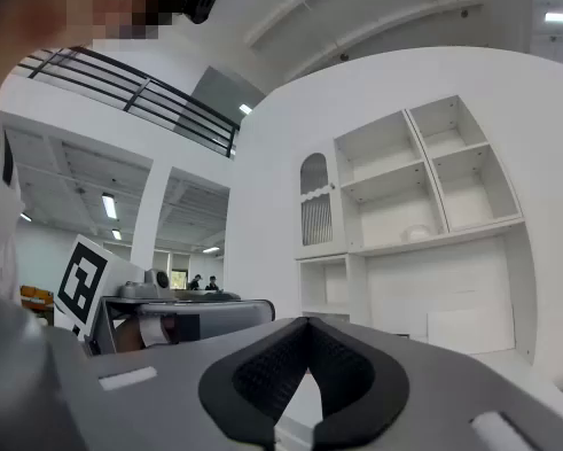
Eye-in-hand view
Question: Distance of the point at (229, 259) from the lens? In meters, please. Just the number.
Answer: 1.890

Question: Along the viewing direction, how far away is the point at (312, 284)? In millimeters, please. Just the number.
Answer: 903

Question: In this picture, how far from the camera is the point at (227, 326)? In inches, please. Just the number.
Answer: 5.0

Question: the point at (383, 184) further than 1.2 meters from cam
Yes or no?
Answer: no

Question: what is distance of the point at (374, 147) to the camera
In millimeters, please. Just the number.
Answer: 882

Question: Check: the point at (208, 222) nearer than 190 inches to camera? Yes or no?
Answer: yes

